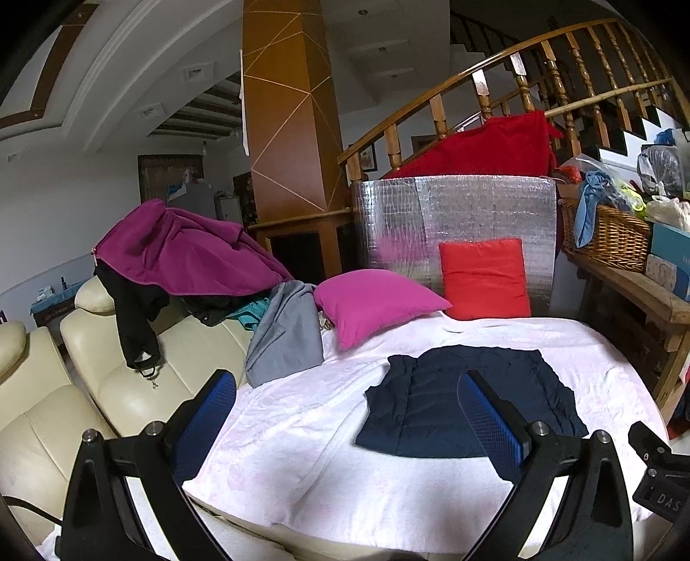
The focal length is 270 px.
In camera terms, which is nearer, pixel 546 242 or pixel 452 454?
pixel 452 454

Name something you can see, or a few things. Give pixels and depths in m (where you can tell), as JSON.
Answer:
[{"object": "red cushion", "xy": [484, 278], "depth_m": 1.020}, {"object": "pale pink blanket", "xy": [327, 465], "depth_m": 0.452}, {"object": "dark navy garment", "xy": [433, 401], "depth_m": 0.503}, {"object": "magenta garment", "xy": [186, 255], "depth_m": 0.675}, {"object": "cream sofa", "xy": [99, 388]}, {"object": "grey garment", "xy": [289, 332], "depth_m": 0.877}]

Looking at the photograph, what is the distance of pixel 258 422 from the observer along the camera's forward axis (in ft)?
1.953

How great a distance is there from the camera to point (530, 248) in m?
1.004

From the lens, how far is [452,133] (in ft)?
3.325

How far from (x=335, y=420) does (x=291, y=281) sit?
0.613m

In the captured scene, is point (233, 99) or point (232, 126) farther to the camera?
point (232, 126)

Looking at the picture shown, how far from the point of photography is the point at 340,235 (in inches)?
47.76

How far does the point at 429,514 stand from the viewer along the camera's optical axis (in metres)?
0.316

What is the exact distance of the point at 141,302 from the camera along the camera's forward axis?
1.867 feet

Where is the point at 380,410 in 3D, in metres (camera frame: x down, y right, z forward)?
(0.241, 0.074, 0.515)

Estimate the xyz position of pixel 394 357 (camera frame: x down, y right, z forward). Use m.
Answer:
(0.166, 0.134, 0.689)

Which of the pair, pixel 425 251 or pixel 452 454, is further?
pixel 425 251

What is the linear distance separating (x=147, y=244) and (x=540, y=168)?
5.095ft

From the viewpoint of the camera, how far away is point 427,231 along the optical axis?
1191 mm

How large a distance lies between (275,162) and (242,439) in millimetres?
1117

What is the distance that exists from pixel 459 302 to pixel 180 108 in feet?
12.604

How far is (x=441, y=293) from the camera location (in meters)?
1.206
